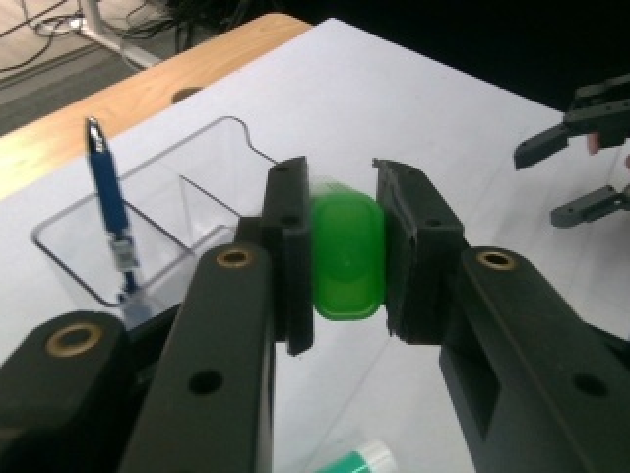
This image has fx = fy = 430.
> depth from camera for pixel x=331, y=219
Answer in centimeters. Use a full sentence.
Pixel x=331, y=219 lies at roughly 10.1 centimetres from the camera.
> More than 20 centimetres between the camera and pixel x=361, y=69? Reply YES or NO.
YES
> Pixel x=256, y=312 and pixel x=126, y=30: distance? Answer in centimeters. Use a full sentence.
The distance from pixel x=256, y=312 to pixel x=126, y=30 is 210.7 centimetres.
> what depth is pixel x=111, y=406 at
Answer in centimeters. Use a full sentence.
From where the picture was taken, pixel x=111, y=406 is about 5.9 centimetres away.
